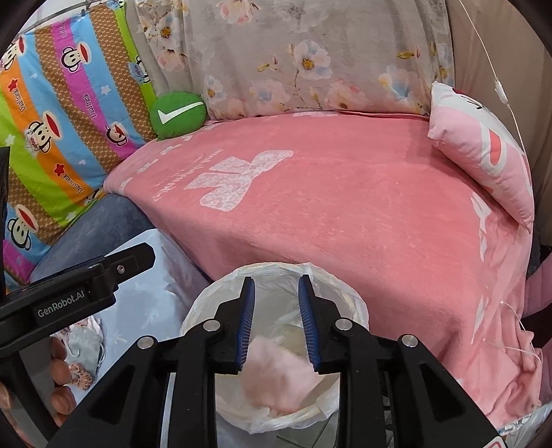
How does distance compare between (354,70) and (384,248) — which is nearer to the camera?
(384,248)

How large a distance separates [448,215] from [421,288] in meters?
0.161

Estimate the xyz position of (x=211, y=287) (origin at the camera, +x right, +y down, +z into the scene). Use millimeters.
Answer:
(-101, 99, 323)

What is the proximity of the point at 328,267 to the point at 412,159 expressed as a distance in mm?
348

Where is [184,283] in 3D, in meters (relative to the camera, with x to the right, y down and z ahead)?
(-0.208, 0.134, 0.457)

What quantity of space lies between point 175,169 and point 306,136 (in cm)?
45.6

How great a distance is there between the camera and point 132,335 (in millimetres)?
291

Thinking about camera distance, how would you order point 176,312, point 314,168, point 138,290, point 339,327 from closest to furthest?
point 339,327 → point 176,312 → point 138,290 → point 314,168

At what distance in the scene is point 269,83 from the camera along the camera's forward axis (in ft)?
2.692

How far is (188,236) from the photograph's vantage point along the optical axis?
1.689ft

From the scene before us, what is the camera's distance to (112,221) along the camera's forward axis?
710 mm

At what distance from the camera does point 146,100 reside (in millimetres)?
993

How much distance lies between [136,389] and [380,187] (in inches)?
17.27

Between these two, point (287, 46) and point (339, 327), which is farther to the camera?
point (287, 46)

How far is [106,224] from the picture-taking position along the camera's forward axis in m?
0.696

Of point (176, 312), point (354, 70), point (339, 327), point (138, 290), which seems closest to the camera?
point (339, 327)

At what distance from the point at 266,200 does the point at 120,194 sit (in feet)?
2.576

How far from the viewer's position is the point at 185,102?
106.7 cm

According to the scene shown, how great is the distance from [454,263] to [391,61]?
0.678 meters

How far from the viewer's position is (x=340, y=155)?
50.8 centimetres

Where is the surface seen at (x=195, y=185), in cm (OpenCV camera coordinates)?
(-21.2, -10.3, 54.8)

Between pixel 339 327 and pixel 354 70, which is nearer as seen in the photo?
pixel 339 327

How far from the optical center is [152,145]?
42.50 inches
